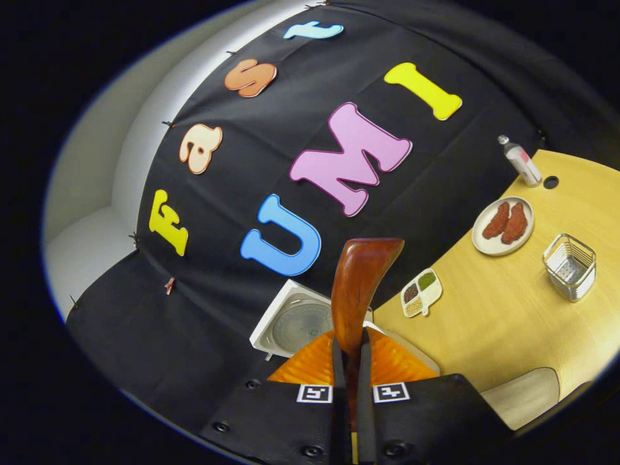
(1) Based on this photo, what's the distance between the spot at (324, 386) and the spoon seen at (358, 285)? Measure in millimeters. Return JSON.
Solution: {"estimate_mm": 61}
(2) Distance of the spot at (256, 174) from the lens? Measure in millimeters. Return JSON.
Solution: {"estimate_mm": 742}
(3) Give me the range from the camera to the small divided dish seen at (422, 292). Measure in millimeters. Return JSON.
Solution: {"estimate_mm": 566}
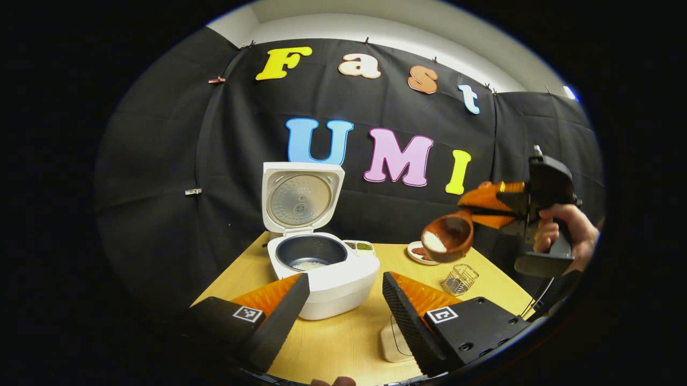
(4) Based on this photo, what's the distance between the spot at (292, 156) and the spot at (222, 102)? Measure in millimeters. Return JSON.
Solution: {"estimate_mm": 586}
(5) Distance of the lid seen at (300, 195) from the lens? Measure in millimeters. Return JSON.
Solution: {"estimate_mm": 474}
(6) Give me the range from the camera to the cooker seen at (322, 268). Measure in millimeters. Return JSON.
Solution: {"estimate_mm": 331}
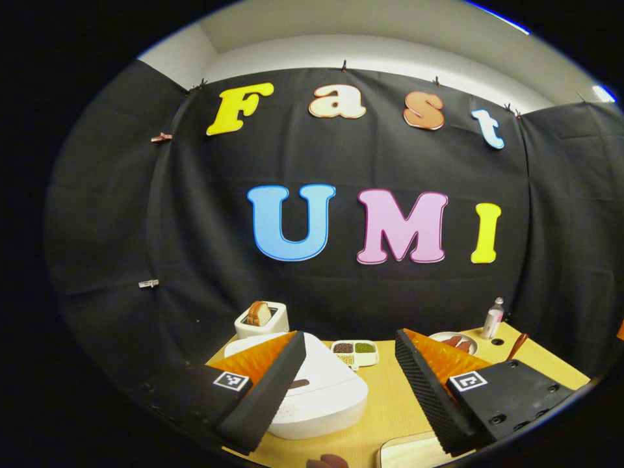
(7) Based on this photo, what's the distance between the spot at (300, 93) and the spot at (407, 278)? Measure in millimeters. Return JSON.
Solution: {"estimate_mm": 976}
(8) Distance of the spot at (407, 278) from the lens? Measure in millimeters. Return JSON.
Solution: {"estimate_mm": 684}
(9) Give me the range from the camera to the spot at (483, 220). Measure in millimeters. Return JSON.
Solution: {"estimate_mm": 613}
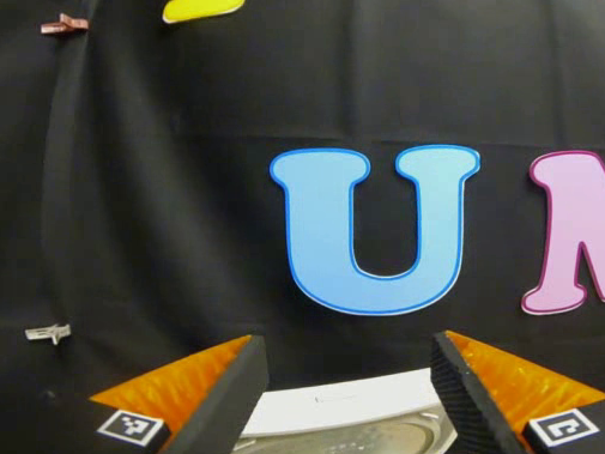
(10) Based on this photo, what's the distance between the spot at (270, 290) and the spot at (35, 193)? Measure in millimeters. Return JSON.
Solution: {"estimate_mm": 516}
(11) Distance of the spot at (358, 326) from the lens? Measure in millimeters. Return JSON.
Solution: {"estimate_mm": 572}
(12) Give me the range from the camera to the spot at (599, 254). Measure in millimeters. Return JSON.
Solution: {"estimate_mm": 464}
